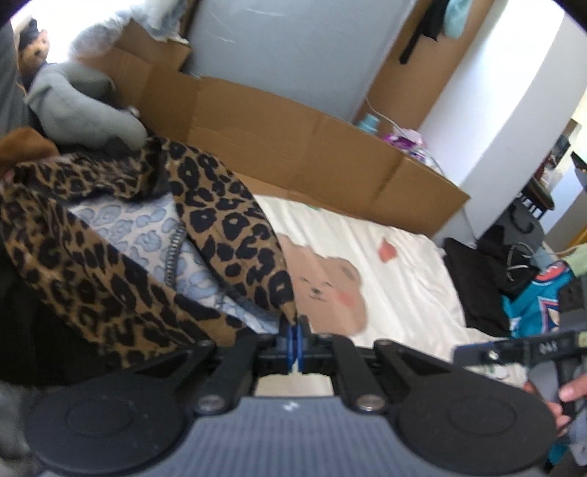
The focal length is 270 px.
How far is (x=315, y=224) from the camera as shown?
0.610 meters

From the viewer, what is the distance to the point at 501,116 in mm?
482

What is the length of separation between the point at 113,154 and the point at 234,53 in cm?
36.1

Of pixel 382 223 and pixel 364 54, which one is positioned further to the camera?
pixel 382 223

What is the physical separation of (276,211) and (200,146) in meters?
0.288

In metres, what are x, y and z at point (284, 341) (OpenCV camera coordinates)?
(-0.002, 0.035, 0.108)

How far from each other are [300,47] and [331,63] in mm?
83

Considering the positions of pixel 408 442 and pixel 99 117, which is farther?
pixel 99 117

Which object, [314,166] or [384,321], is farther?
[314,166]

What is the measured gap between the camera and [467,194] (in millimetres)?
614

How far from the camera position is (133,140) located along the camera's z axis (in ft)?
1.426

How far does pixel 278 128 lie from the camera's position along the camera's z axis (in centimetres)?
60.0

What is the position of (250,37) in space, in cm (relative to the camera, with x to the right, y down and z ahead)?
(-8.5, -49.3, 45.8)

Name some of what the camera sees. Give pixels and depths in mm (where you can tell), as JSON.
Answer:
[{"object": "teal jersey", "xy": [536, 301]}, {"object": "teddy bear", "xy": [35, 51]}, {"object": "zipper", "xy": [174, 257]}, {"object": "grey neck pillow", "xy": [84, 106], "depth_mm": 301}, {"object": "leopard-print garment", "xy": [228, 228]}]

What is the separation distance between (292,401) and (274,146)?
0.653 meters

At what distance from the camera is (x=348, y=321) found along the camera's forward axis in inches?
18.16

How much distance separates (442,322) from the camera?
0.542 meters

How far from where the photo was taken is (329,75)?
0.529 metres
